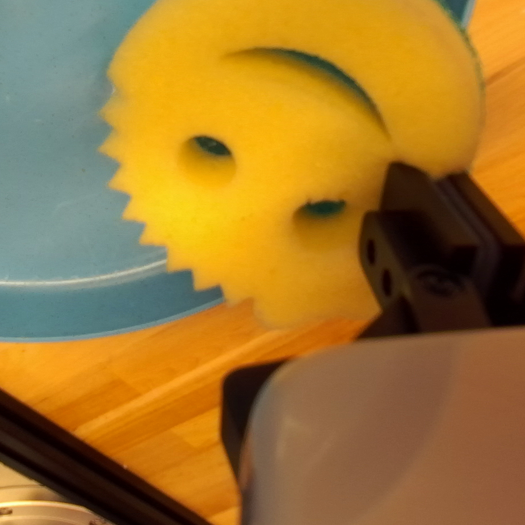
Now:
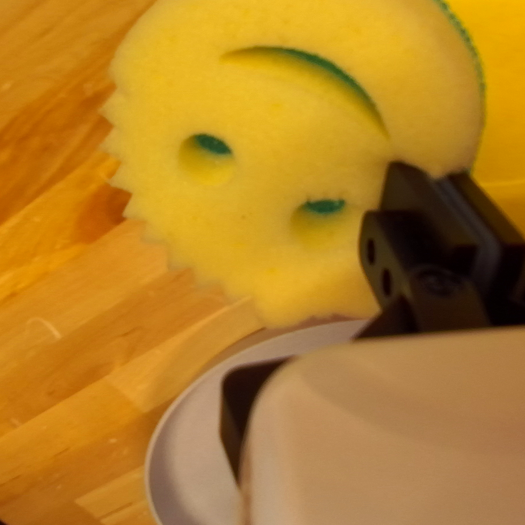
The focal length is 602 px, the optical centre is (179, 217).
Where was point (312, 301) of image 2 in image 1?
moved
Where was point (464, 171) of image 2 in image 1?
on the gripper
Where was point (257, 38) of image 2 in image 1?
moved
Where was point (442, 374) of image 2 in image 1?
on the gripper
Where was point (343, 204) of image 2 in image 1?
moved
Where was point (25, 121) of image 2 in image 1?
hidden
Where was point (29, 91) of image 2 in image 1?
[517, 210]
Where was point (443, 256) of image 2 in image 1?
on the gripper
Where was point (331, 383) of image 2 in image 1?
on the gripper
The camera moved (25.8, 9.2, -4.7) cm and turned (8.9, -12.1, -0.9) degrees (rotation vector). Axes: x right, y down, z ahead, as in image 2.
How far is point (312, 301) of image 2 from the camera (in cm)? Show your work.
Same point in image 1: it moved, so can't triangulate
Depth ≈ 17.3 cm
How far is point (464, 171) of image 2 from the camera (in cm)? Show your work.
Same point in image 1: it moves with the camera, so can't triangulate
Depth ≈ 14.3 cm
